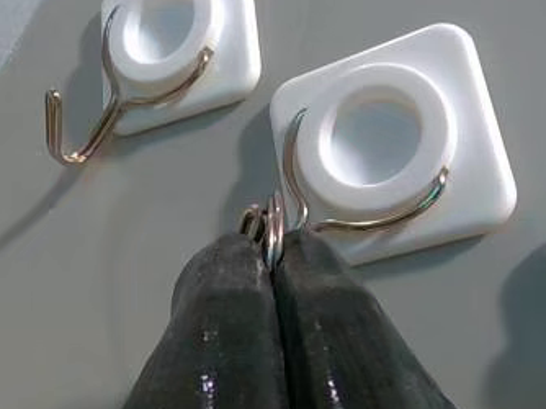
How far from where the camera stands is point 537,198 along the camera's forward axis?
0.403 ft

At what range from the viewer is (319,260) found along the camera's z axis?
0.10 meters

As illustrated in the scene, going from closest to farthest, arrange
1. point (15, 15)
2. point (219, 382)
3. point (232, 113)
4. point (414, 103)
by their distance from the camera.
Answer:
point (219, 382) → point (414, 103) → point (232, 113) → point (15, 15)

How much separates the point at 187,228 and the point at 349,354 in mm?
88

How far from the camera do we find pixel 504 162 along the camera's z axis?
124 mm

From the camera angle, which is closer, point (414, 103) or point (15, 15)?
point (414, 103)

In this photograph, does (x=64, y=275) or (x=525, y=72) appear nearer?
(x=525, y=72)

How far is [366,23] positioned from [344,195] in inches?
1.55

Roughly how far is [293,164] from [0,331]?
8.8 cm

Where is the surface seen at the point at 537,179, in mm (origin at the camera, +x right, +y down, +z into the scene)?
(46, -4, 124)

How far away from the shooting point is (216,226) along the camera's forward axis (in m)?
0.15

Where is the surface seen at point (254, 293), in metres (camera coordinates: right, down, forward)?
(-0.002, 0.011, 0.079)

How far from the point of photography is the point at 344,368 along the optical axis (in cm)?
6.5

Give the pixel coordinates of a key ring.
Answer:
(259, 223)

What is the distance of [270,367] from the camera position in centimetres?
6.7

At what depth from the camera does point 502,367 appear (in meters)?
0.12

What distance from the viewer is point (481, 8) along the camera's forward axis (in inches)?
5.35

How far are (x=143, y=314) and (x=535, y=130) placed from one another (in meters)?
0.09
